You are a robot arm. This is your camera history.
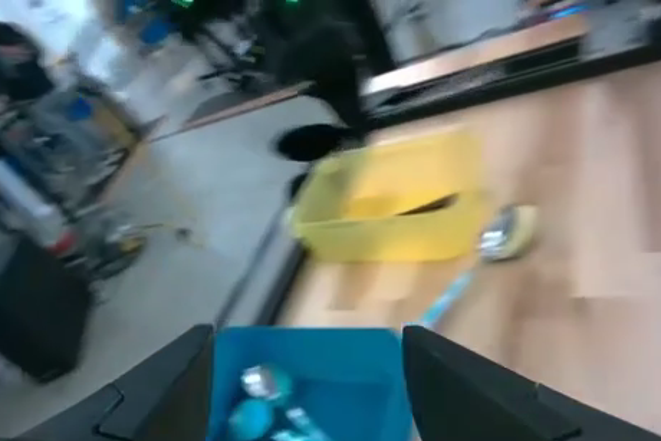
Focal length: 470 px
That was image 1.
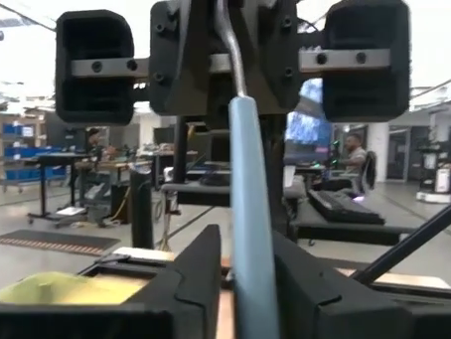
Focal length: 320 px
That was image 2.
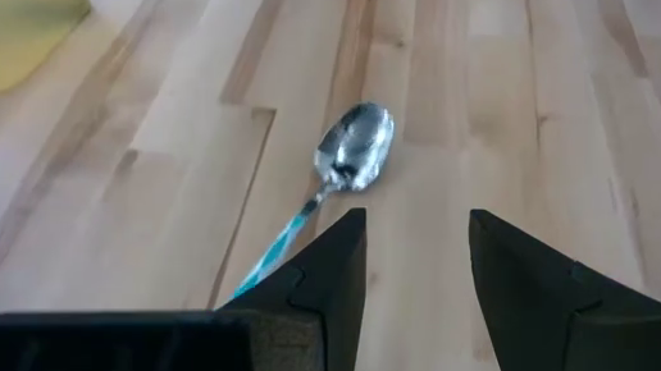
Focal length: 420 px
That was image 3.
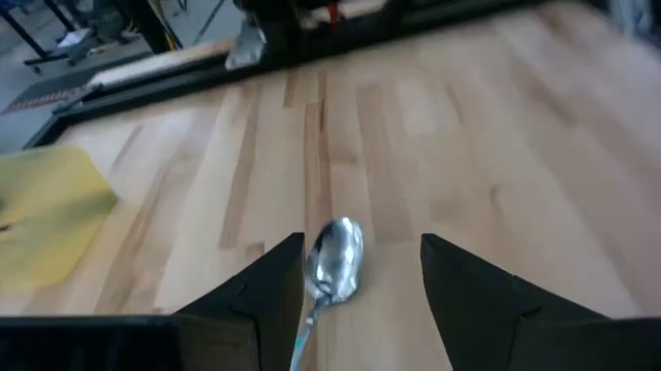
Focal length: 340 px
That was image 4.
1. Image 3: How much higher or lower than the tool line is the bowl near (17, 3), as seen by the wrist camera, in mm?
up: 56 mm
